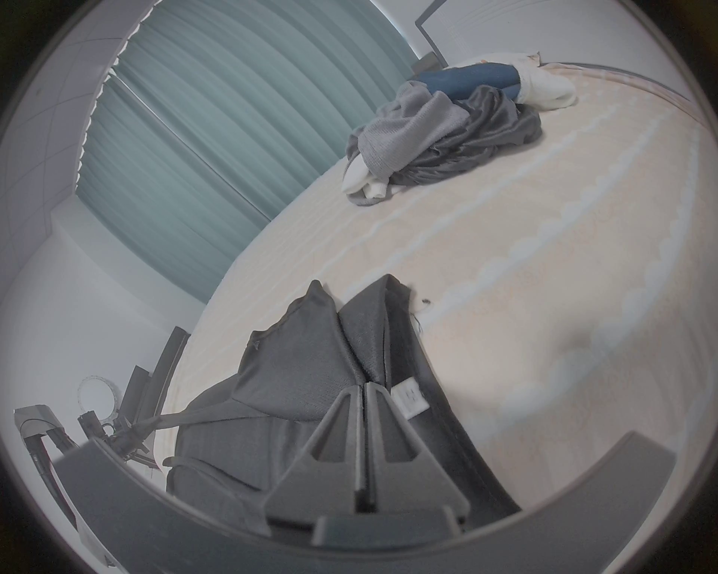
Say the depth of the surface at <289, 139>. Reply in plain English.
The depth of the surface at <289, 139> is 1148 millimetres.
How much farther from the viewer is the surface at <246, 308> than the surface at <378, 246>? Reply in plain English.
Along the optical axis, the surface at <246, 308> is offset behind the surface at <378, 246> by 201 millimetres.
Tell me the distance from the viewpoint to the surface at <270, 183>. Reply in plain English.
The surface at <270, 183> lies at roughly 1351 millimetres from the camera.
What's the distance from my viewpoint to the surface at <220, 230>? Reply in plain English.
The image puts the surface at <220, 230> at a depth of 1550 millimetres.
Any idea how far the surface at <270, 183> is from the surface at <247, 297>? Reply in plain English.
distance from the surface at <270, 183> to the surface at <247, 297> is roughly 1287 millimetres
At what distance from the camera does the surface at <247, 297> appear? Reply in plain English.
Seen from the camera, the surface at <247, 297> lies at a depth of 476 millimetres.
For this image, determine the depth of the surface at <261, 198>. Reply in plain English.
The camera is separated from the surface at <261, 198> by 1421 millimetres.
